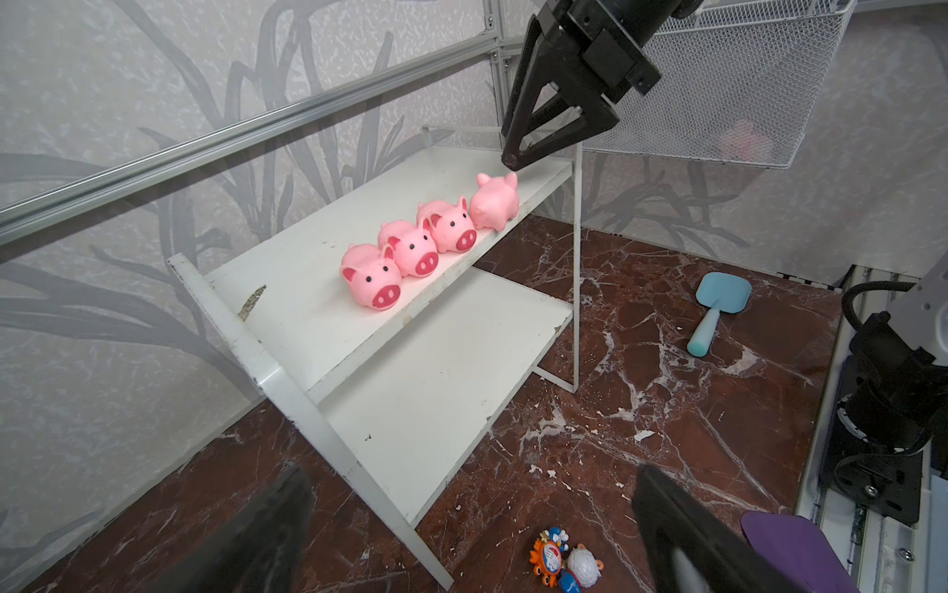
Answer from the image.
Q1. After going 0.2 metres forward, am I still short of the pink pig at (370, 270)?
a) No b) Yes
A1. a

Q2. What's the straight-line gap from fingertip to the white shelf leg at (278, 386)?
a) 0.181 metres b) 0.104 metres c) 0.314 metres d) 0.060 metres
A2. b

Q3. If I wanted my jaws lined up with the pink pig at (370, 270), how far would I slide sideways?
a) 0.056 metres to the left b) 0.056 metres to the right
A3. a

